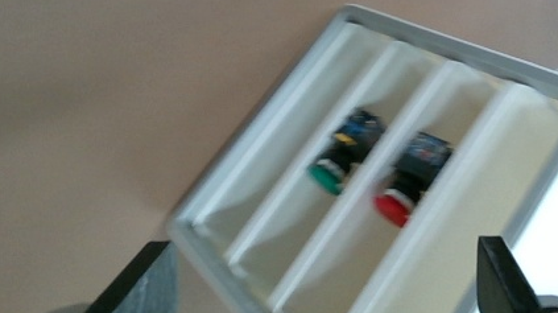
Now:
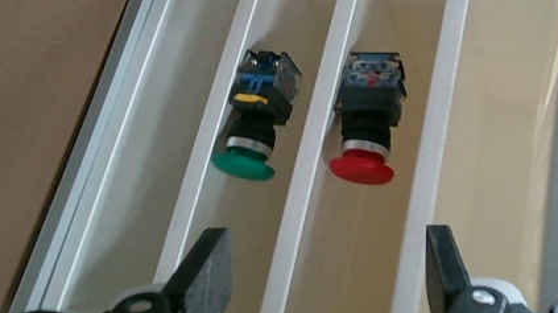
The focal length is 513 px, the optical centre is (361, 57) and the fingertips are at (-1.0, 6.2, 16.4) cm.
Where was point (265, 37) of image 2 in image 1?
[376, 102]
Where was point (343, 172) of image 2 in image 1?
[379, 208]
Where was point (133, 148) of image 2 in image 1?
[275, 143]
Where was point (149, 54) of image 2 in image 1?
[300, 90]
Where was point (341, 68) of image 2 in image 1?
[400, 139]
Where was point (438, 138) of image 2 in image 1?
[435, 205]
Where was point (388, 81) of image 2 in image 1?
[432, 159]
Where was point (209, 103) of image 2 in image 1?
[315, 132]
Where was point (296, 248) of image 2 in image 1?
[324, 240]
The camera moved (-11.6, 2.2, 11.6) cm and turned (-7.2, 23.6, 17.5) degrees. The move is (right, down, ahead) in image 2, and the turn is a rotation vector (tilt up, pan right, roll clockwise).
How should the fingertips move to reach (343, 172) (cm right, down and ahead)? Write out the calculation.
In image 1: (379, 208)
Lens distortion: small
With the camera's turn undone = (379, 208) rotated by (7.2, -23.6, -17.5) degrees = (202, 167)
Disparity in x = 202 - 343 = -141 px
Pixels from centre = 202 - 361 = -159 px
Depth = (focal length * move right - pixels from centre * move ahead) / disparity = (513 * (-11.6) - (-159) * 11.6) / (-141) = (-5950.8 - (-1844.4)) / (-141) = -4106.4 / (-141) = 29.1 cm
Right of the camera = (x - centre x) * depth / focal length = (343 - 361) * 29.1 / 513 = -1.0 cm
Down from the camera = (y - centre y) * depth / focal length = (172 - 57) * 29.1 / 513 = 6.5 cm
From the fingertips = (right, down, depth) - fingertips = (-1.0, 6.5, 29.1) - (-1.0, 6.2, 16.4) = (0.0, 0.3, 12.7) cm
Between the fingers? no
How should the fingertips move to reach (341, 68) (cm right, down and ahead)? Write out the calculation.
In image 1: (400, 139)
Lens distortion: small
With the camera's turn undone = (400, 139) rotated by (7.2, -23.6, -17.5) degrees = (200, 94)
Disparity in x = 200 - 341 = -141 px
Pixels from centre = 200 - 361 = -161 px
Depth = (focal length * move right - pixels from centre * move ahead) / disparity = (513 * (-11.6) - (-161) * 11.6) / (-141) = (-5950.8 - (-1867.6)) / (-141) = -4083.2 / (-141) = 29.0 cm
Right of the camera = (x - centre x) * depth / focal length = (341 - 361) * 29.0 / 513 = -1.1 cm
Down from the camera = (y - centre y) * depth / focal length = (68 - 57) * 29.0 / 513 = 0.6 cm
From the fingertips = (right, down, depth) - fingertips = (-1.1, 0.6, 29.0) - (-1.0, 6.2, 16.4) = (-0.1, -5.6, 12.6) cm
Between the fingers? no
